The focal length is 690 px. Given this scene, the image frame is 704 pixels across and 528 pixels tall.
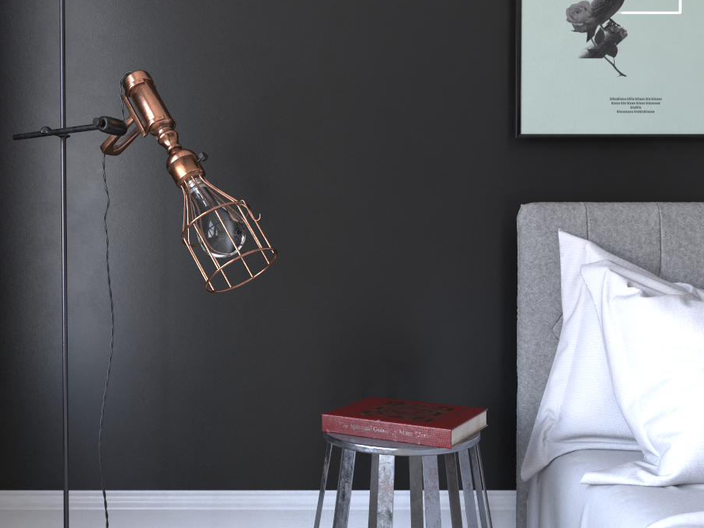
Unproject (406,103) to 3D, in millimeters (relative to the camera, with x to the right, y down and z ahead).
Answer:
(182, -543, 2353)

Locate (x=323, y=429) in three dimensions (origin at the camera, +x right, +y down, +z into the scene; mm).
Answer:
(-72, 418, 1734)

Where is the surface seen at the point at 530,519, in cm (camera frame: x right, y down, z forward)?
(55, 79, 211)

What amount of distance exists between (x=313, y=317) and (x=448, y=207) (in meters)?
0.59

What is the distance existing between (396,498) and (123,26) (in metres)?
1.85

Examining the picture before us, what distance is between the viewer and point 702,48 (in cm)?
233

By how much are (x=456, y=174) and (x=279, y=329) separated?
800mm

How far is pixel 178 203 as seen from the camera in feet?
7.65

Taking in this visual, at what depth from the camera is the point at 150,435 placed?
2.32 metres

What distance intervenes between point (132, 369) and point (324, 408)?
67 cm

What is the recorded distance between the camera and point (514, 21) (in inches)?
93.1

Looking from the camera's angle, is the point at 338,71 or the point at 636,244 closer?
the point at 636,244

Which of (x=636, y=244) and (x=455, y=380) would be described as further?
(x=455, y=380)

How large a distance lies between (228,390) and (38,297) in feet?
2.37

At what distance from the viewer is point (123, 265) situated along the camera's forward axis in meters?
2.33

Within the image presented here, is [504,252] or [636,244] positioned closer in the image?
[636,244]

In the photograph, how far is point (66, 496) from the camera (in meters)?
1.76

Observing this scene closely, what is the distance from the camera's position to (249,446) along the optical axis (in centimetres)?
233

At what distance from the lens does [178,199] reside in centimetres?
233

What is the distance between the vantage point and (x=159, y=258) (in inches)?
91.7

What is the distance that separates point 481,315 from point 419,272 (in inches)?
10.1
